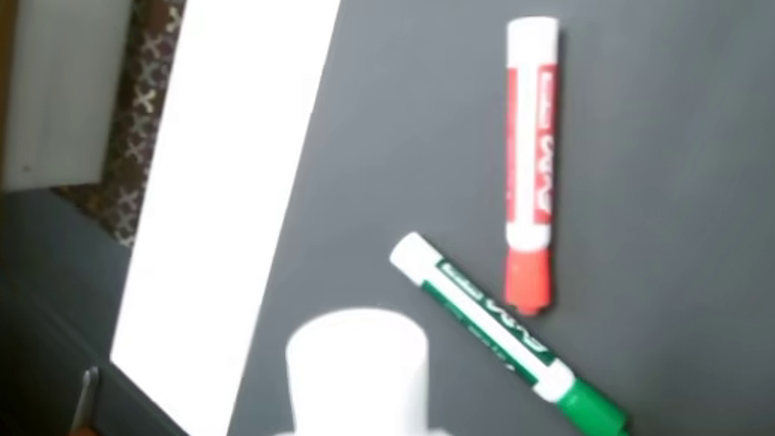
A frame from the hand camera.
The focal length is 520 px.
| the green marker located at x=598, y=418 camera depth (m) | 0.220 |
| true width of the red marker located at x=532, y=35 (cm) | 1.8 |
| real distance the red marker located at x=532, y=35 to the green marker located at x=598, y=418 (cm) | 16.3 |
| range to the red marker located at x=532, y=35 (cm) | 21.7 |
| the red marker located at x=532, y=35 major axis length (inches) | 5.1 |
